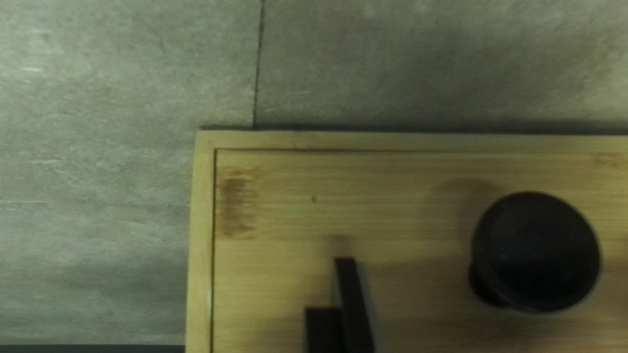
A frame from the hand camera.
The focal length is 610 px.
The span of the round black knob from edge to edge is 3.0 cm.
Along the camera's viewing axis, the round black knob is 15.1 cm out.
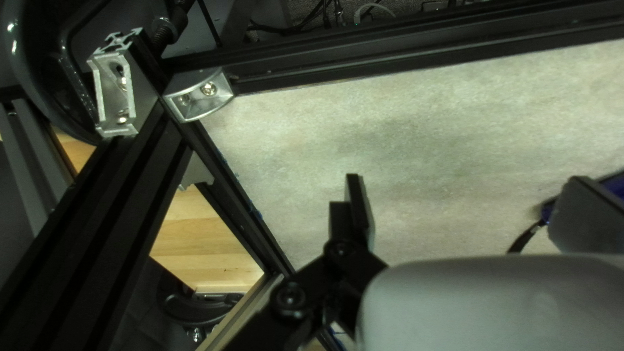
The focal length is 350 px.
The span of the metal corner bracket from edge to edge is 2.5 cm.
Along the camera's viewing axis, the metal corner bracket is 19.6 cm out.
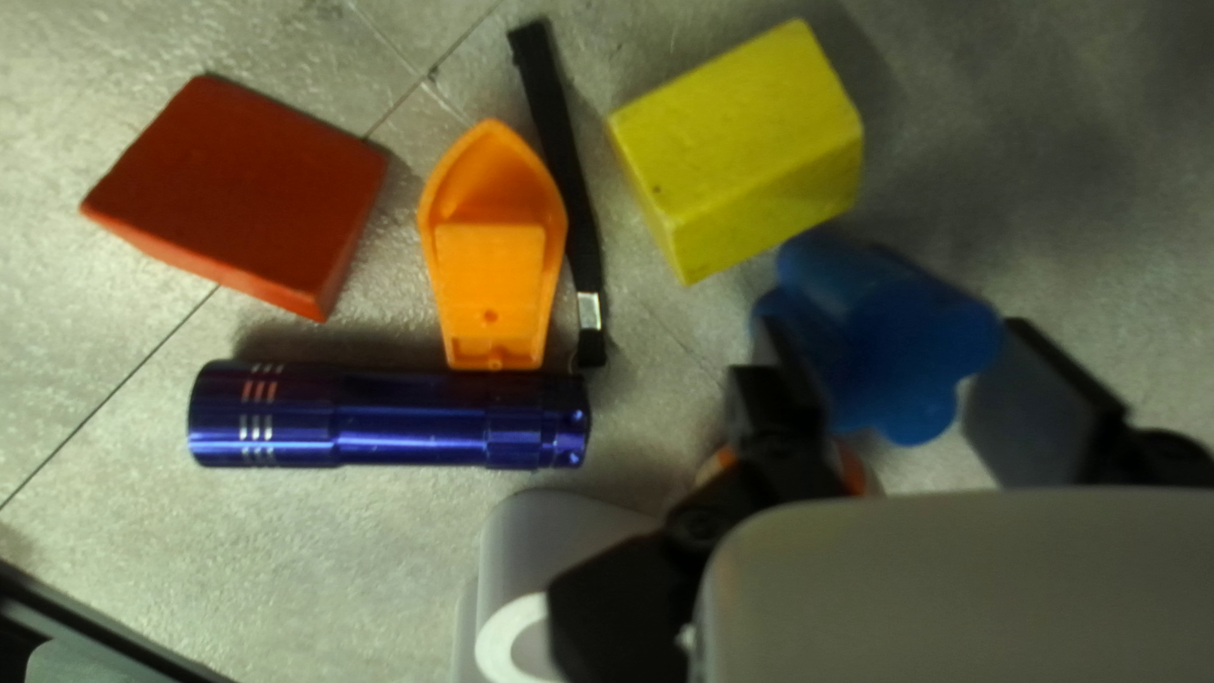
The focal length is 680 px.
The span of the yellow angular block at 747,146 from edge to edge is 4.2 cm.
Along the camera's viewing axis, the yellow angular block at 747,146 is 12.2 cm out.
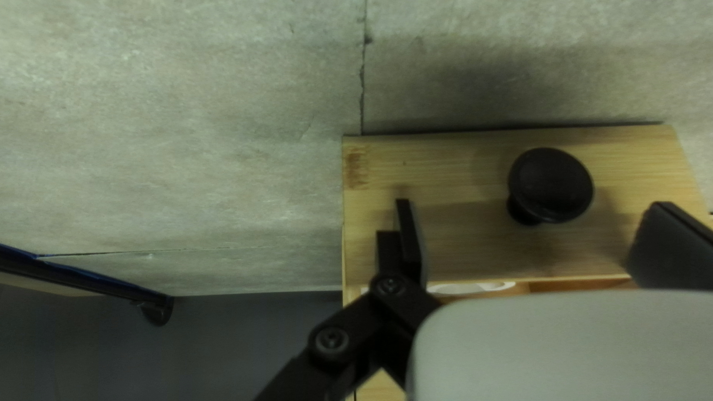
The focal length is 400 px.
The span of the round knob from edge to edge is 3.2 cm.
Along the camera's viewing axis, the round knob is 15.4 cm out.
